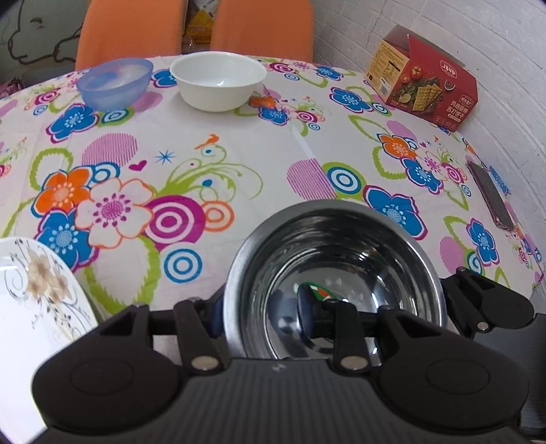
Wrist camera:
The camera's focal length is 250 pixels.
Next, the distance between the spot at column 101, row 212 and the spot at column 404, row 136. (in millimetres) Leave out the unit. 430
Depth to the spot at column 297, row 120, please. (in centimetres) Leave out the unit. 30.4
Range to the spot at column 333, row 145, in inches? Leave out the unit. 11.5
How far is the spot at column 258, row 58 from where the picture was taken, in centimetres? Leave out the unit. 40.3
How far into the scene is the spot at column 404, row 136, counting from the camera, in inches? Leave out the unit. 14.6
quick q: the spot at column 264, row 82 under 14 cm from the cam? No
